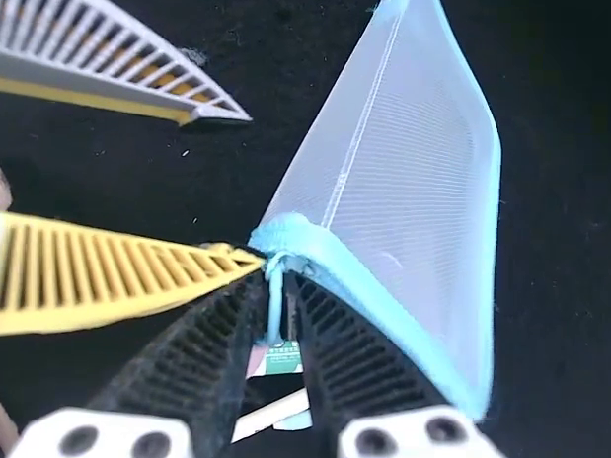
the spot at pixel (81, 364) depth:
26.0cm
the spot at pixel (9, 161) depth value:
24.5cm
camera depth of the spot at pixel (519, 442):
33.0cm
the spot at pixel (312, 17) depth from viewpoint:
28.0cm
